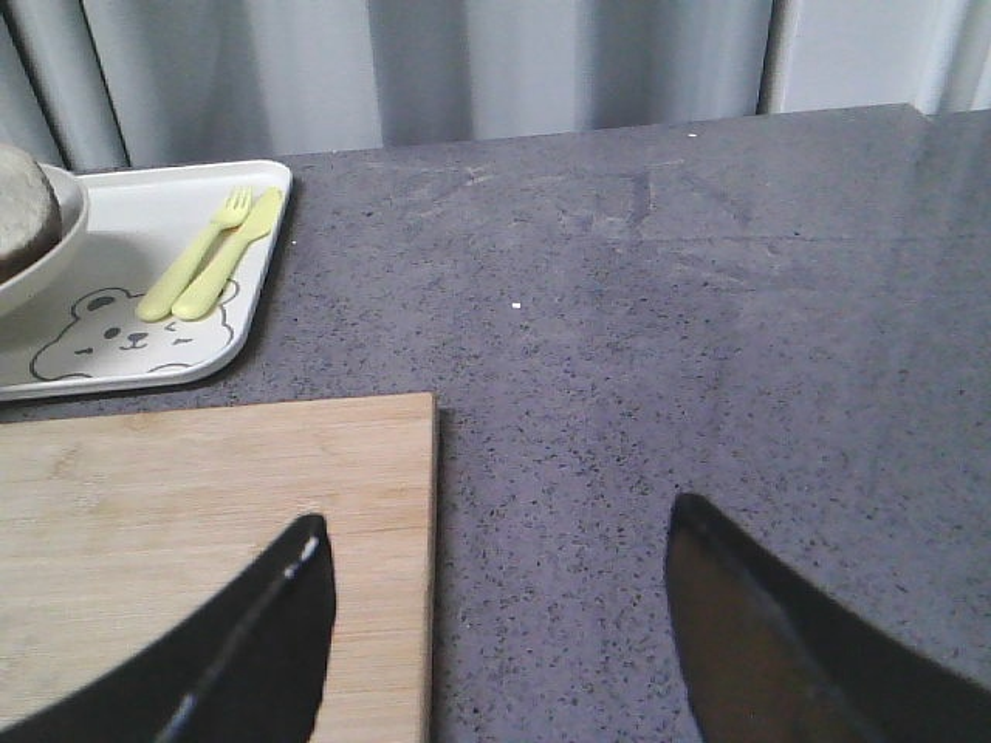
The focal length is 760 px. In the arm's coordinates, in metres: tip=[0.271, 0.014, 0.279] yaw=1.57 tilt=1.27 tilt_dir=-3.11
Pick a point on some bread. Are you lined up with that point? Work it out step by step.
Bread: pixel (28, 208)
Going straight down, the gripper lands: below the picture
Gap right in the picture ≈ -0.286 m
Gap up in the picture ≈ 0.337 m
Picture right, in the arm's axes = (cos(yaw), sin(yaw)) = (cos(1.57), sin(1.57)) = (0.001, 1.000)
Picture up, in the arm's axes = (-sin(yaw), cos(yaw)) = (-1.000, 0.001)
Move = gap right × picture right + gap up × picture up = -0.286 × (0.001, 1.000) + 0.337 × (-1.000, 0.001) = (-0.337, -0.286) m
Goal = tip + move = (0.271, 0.014) + (-0.337, -0.286) = (-0.066, -0.272) m
Distance to move = √((-0.337)² + (-0.286)²) = 0.442 m
Lined up (within 0.02 m)? 0.442 ≥ 0.02, so no
